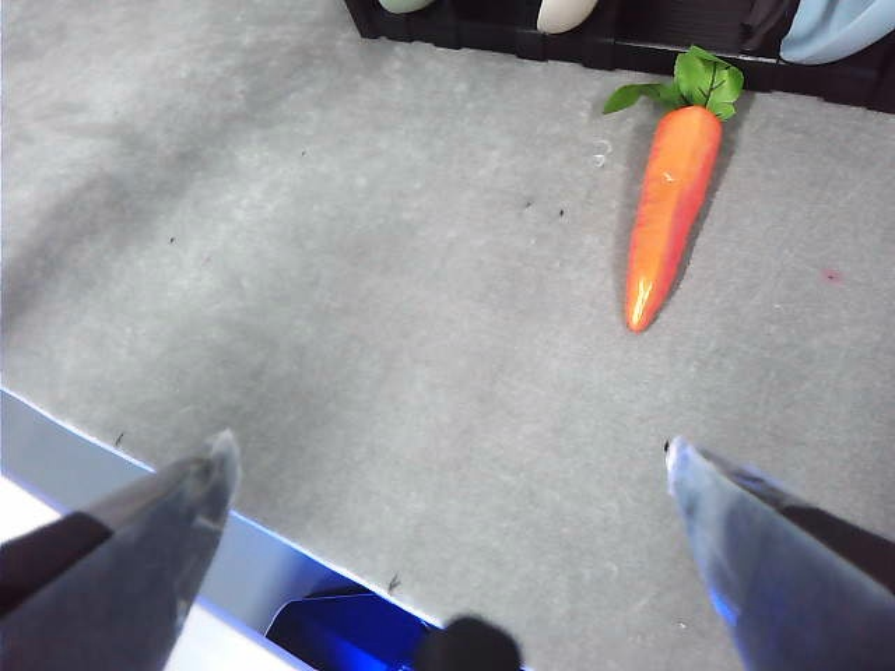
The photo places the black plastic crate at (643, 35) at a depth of 0.439 m.
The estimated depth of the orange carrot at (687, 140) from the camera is 0.369 m.
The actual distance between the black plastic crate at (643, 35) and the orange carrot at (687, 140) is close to 0.117 m.
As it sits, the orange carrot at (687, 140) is 0.039 m tall.
